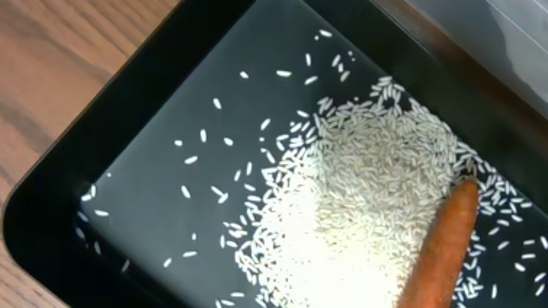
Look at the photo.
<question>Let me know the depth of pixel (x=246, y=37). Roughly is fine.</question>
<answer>25 cm</answer>
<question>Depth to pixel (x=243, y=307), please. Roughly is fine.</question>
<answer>24 cm</answer>
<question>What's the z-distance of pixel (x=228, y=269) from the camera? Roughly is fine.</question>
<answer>25 cm</answer>
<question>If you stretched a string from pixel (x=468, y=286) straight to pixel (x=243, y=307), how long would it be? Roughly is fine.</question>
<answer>12 cm</answer>
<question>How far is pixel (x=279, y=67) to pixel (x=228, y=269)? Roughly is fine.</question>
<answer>11 cm</answer>
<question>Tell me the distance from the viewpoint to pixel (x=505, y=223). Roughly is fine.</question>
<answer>23 cm</answer>
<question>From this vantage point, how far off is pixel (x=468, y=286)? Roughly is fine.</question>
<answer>23 cm</answer>
